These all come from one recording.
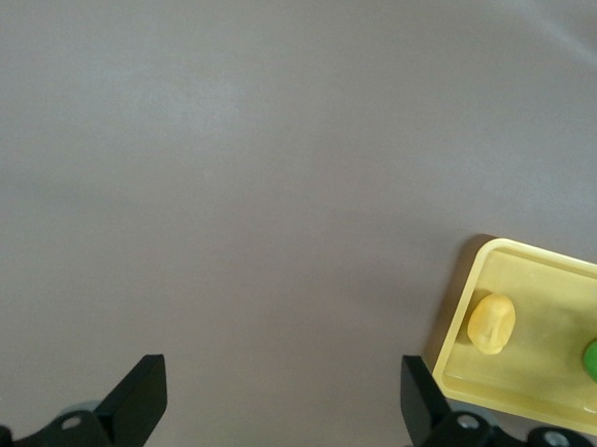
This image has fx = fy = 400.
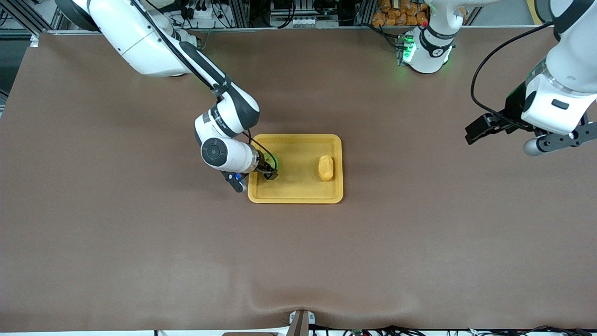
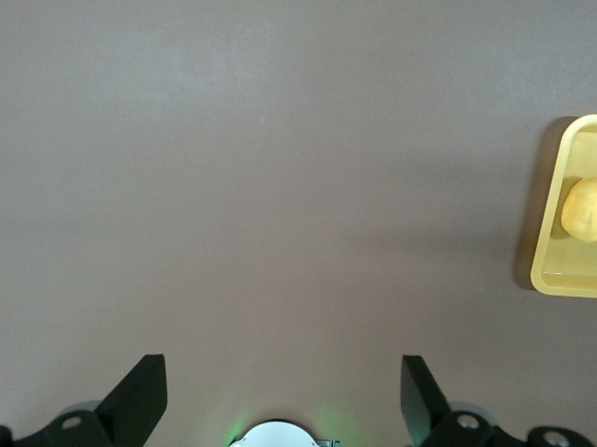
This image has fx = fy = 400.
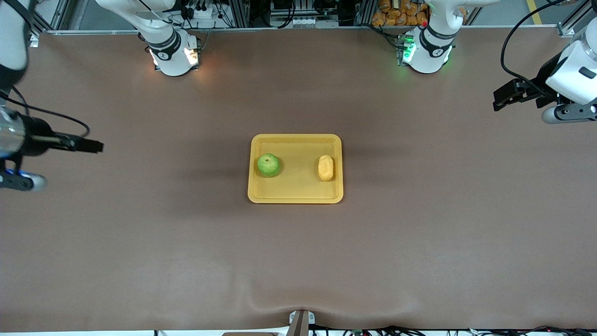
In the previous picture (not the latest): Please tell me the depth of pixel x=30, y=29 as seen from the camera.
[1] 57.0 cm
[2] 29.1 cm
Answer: [1]
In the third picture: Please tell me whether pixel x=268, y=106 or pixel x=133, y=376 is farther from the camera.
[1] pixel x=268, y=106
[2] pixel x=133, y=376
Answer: [1]
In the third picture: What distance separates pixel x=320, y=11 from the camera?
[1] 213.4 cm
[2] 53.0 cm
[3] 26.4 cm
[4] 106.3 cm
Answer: [2]
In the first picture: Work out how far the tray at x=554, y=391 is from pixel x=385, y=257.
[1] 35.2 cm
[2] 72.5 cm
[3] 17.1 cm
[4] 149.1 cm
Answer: [1]
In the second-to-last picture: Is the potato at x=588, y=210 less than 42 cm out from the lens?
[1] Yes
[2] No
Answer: [2]
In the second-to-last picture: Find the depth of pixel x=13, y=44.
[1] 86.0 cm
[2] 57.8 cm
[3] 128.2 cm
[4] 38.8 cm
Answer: [2]
